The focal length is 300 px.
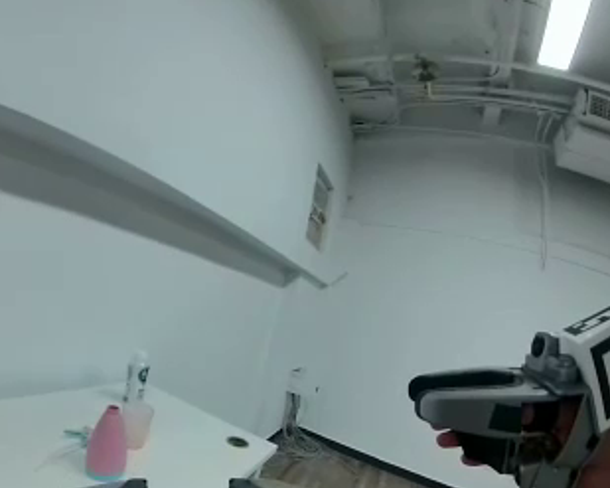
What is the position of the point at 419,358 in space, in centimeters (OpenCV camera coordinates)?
(105.2, 93.6, 259.2)

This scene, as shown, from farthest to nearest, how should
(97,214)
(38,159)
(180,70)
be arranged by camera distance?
1. (180,70)
2. (97,214)
3. (38,159)

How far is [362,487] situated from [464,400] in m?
2.495

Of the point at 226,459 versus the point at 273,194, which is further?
the point at 273,194

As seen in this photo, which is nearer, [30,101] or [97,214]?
[30,101]

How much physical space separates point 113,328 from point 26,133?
2.268 ft

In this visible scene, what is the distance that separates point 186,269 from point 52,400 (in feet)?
2.604

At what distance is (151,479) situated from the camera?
1.348 feet

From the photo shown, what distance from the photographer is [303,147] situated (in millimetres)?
2044

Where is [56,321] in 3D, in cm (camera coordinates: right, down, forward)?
(-72.7, 19.2, 65.7)

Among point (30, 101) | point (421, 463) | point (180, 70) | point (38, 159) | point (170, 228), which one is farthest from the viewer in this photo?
point (421, 463)

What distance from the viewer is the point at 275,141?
1666 millimetres

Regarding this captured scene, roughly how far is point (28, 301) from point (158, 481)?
62.3cm

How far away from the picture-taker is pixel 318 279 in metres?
2.642

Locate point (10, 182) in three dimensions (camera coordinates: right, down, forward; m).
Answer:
(-0.726, -0.227, 0.554)

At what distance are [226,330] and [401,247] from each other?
1.939 metres

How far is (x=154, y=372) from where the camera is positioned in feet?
3.482

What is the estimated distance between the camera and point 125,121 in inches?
29.86

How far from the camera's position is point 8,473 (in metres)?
0.232

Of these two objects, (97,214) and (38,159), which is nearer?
(38,159)

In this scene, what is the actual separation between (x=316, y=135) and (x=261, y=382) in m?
1.870

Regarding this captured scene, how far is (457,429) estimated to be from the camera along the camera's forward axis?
0.194 m

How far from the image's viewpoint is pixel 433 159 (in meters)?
3.068
